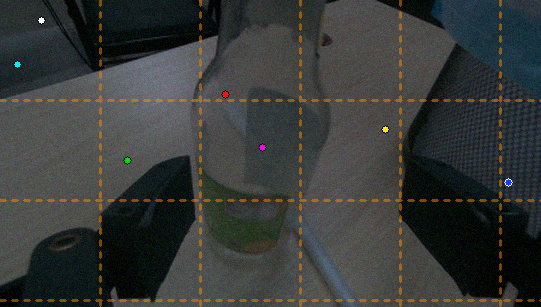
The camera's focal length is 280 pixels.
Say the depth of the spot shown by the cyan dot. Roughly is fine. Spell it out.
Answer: one hundred twenty-seven centimetres
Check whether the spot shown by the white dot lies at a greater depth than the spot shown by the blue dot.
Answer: yes
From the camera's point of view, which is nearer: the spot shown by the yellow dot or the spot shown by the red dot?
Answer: the spot shown by the red dot
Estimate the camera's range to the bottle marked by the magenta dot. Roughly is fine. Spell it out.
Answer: eleven centimetres
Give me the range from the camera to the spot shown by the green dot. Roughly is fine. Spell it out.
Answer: twenty-four centimetres
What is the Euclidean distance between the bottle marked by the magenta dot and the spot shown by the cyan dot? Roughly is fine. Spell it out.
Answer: one hundred sixty-eight centimetres
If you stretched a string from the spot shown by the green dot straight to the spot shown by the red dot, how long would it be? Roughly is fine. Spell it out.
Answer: seventeen centimetres
